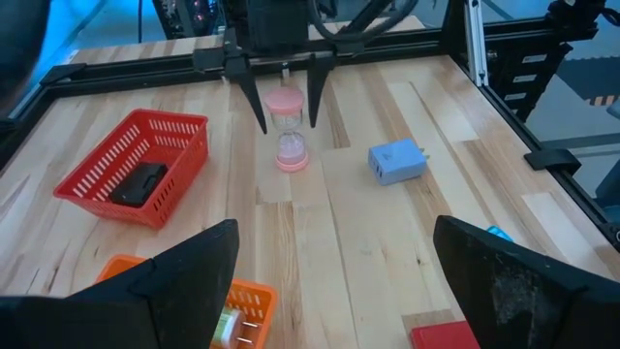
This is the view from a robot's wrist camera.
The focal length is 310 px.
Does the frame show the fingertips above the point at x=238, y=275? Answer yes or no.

Yes

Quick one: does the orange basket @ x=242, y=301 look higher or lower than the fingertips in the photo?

Lower

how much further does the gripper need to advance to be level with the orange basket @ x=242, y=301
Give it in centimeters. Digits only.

11.4

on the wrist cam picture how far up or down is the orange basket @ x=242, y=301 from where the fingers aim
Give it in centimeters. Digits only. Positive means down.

13.1

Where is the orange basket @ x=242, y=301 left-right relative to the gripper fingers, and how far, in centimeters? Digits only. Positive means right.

-6.9

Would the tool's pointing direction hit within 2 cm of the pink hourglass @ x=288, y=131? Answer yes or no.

No

